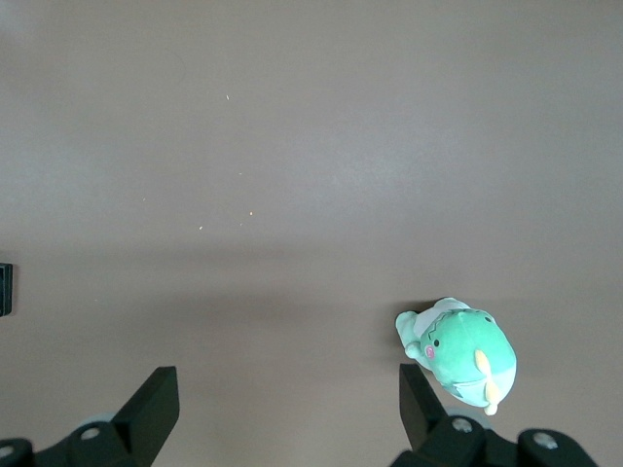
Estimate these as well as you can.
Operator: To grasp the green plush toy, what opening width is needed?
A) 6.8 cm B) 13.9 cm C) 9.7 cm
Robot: C) 9.7 cm
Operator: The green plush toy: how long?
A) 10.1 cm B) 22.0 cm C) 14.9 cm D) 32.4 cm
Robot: C) 14.9 cm
